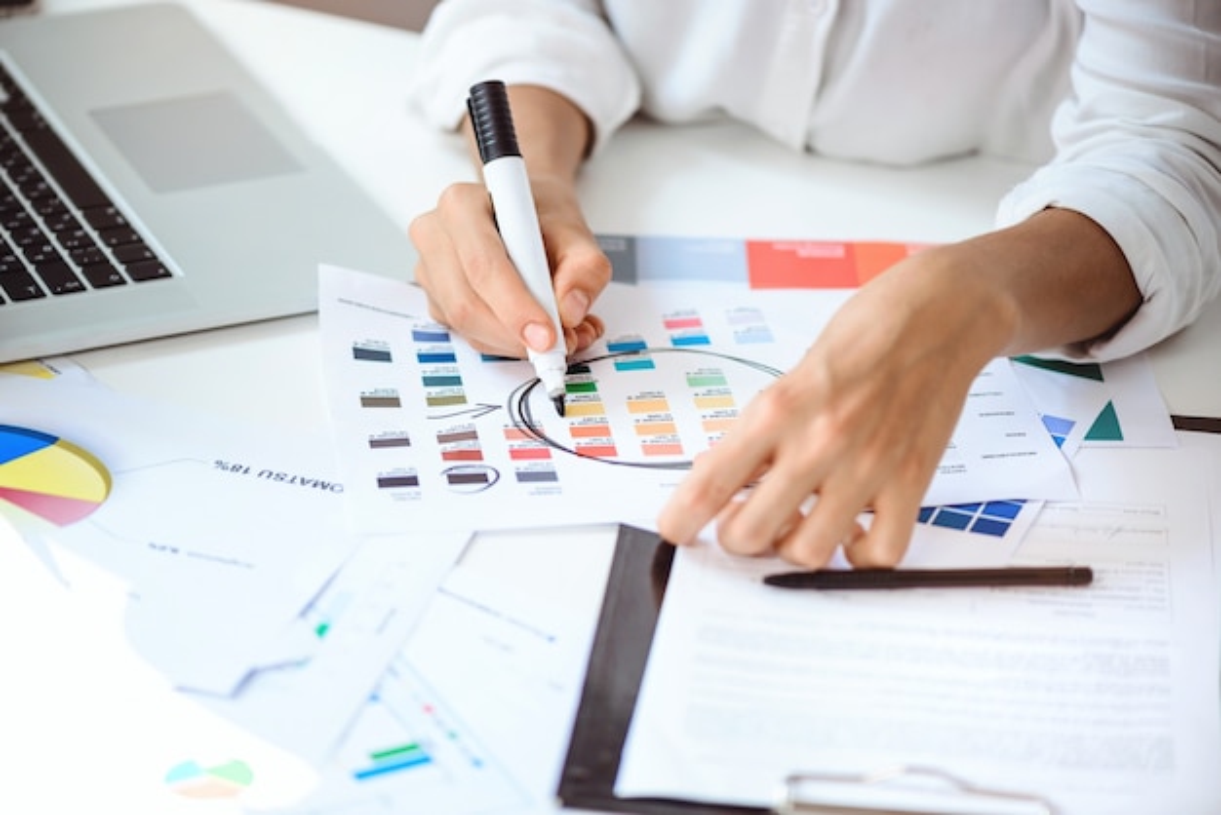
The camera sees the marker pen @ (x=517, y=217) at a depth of 973 millimeters.
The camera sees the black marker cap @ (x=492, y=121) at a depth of 977 millimeters.
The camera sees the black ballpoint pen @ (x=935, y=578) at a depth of 855 millimeters.
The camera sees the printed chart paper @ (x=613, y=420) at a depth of 944 millimeters.
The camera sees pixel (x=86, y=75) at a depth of 1230 millimeters.
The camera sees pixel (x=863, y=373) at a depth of 873 millimeters.
